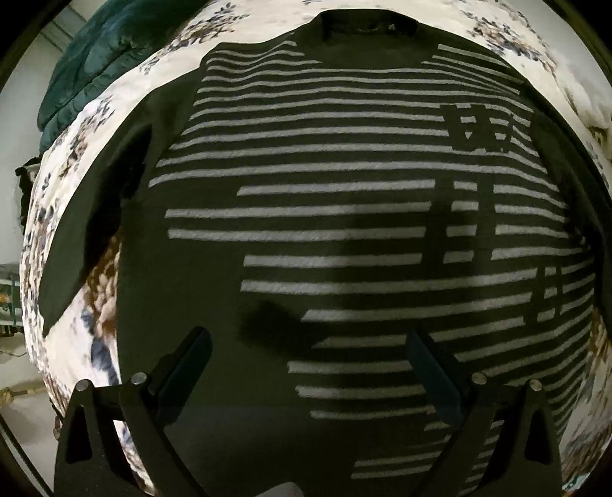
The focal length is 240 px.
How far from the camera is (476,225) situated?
132mm

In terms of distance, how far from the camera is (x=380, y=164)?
150 millimetres

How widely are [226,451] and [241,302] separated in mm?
128

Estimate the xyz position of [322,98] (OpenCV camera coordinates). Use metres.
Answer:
(0.011, -0.137, 0.166)

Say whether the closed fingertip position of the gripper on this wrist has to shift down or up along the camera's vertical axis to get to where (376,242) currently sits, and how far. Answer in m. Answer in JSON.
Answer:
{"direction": "up", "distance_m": 0.045}

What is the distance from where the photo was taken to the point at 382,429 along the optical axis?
0.121m

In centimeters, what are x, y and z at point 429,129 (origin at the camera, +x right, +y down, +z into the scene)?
(9.5, -10.3, 14.7)

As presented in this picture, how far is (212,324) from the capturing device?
0.150m

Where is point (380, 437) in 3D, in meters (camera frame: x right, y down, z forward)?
(0.049, 0.122, 0.120)

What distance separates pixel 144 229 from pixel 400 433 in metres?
0.263

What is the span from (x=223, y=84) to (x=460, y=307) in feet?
0.969

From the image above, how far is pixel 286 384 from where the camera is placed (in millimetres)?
137

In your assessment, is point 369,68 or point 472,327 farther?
point 369,68

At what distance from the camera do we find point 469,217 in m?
0.134

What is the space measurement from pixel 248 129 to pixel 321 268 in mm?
131

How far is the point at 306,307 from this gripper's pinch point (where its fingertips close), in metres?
0.014

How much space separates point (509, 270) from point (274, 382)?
183 mm

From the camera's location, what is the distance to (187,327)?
6.01 inches

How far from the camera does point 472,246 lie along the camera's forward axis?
0.131m

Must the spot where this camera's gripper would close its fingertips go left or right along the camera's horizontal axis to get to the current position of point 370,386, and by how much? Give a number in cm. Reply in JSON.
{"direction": "right", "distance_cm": 3.9}

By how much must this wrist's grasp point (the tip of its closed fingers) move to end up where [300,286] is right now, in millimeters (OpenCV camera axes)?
(-5, -18, 16)

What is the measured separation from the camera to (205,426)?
0.138m

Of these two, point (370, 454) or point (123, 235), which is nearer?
point (370, 454)

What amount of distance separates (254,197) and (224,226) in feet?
0.101
